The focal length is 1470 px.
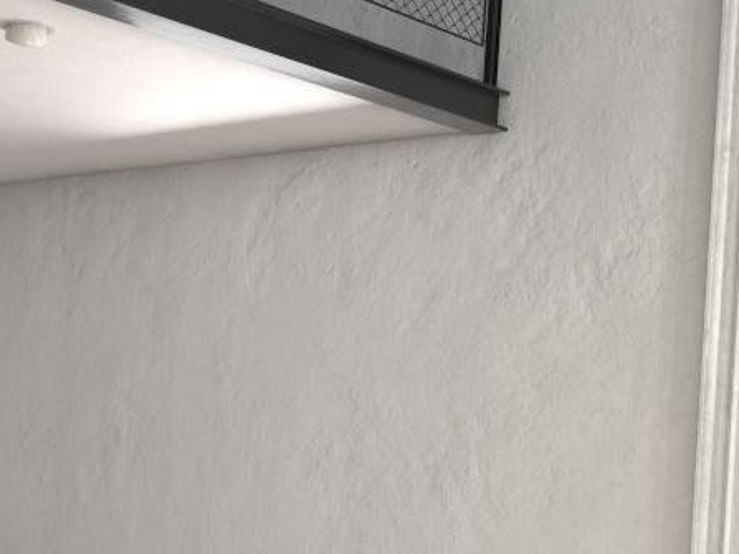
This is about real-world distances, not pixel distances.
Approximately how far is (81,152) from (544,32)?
2227mm

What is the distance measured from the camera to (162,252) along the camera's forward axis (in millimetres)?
6748

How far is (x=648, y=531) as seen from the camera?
4.99 meters

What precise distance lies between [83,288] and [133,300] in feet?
1.27

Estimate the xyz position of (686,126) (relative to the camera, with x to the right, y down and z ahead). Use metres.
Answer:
(1.06, -0.50, 5.11)

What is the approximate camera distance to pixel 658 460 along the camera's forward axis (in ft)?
16.4

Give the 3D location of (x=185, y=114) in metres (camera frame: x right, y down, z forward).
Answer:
(-0.71, -0.63, 5.65)

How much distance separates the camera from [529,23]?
18.3 ft

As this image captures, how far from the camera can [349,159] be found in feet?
19.9

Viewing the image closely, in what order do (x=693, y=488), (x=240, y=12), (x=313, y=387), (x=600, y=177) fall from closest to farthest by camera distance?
(x=240, y=12) → (x=693, y=488) → (x=600, y=177) → (x=313, y=387)

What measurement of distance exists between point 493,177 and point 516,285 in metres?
0.43

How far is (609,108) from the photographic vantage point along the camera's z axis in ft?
17.4

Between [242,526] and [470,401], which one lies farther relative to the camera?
[242,526]

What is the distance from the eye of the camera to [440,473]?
18.3 ft

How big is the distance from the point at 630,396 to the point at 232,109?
5.86 ft

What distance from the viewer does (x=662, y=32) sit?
17.1ft

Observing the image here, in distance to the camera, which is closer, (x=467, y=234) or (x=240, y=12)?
(x=240, y=12)

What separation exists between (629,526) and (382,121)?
1.73 meters

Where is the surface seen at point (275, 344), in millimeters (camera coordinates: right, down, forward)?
(-400, 287, 6210)

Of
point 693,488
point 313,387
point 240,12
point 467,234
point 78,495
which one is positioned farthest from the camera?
point 78,495

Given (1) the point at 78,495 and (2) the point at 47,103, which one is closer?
(2) the point at 47,103

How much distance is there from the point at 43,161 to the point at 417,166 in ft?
6.58

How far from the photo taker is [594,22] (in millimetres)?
5399
